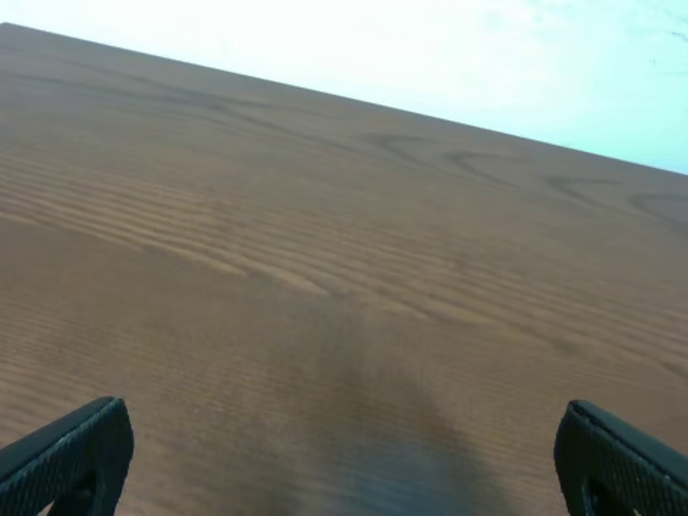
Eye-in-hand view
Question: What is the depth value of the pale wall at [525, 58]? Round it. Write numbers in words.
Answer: fifty-six centimetres

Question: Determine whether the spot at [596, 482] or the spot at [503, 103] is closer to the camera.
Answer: the spot at [596, 482]

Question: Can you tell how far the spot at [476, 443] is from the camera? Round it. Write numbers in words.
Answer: twenty-six centimetres

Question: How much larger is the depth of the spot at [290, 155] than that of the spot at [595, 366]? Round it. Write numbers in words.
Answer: fifteen centimetres

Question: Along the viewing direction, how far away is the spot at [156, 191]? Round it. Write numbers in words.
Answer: thirty-nine centimetres

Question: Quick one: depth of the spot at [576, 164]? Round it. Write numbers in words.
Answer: fifty-six centimetres

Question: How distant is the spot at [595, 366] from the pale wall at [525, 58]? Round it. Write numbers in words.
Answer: forty centimetres

